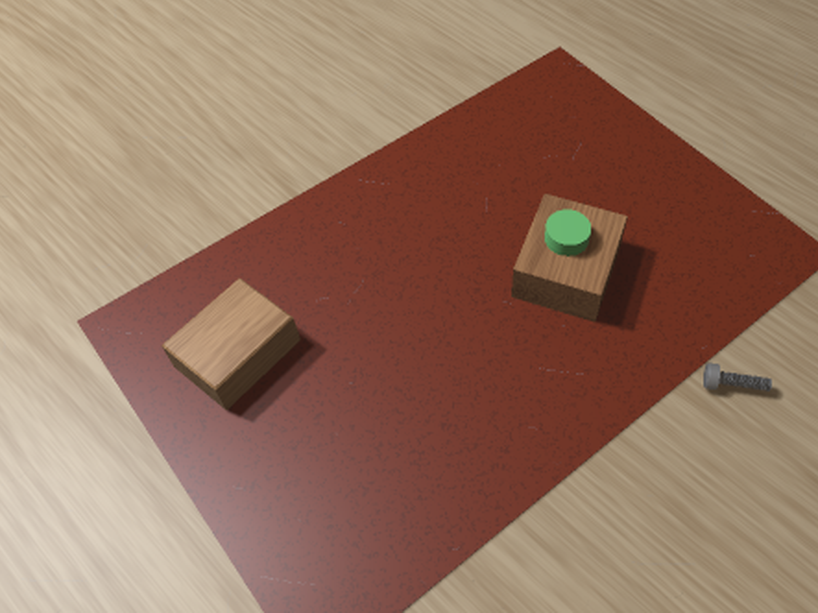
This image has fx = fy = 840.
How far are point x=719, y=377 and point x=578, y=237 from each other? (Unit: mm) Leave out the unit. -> 115
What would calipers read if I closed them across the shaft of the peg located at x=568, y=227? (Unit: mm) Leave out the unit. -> 27
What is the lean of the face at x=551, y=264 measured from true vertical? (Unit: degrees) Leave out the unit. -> 89
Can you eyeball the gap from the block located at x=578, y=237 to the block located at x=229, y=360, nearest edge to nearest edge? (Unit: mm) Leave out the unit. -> 133
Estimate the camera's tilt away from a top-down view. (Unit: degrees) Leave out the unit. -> 33
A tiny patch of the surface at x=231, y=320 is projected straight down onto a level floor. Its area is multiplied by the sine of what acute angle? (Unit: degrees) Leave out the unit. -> 90
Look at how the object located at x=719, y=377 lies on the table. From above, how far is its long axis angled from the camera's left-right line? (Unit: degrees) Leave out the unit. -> 12
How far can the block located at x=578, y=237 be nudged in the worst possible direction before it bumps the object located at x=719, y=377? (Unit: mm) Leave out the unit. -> 70
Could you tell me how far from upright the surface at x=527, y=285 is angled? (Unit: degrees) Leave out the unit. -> 0
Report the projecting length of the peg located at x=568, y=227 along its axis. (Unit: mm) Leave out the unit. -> 11
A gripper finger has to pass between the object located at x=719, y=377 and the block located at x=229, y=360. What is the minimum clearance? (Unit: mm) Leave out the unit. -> 242
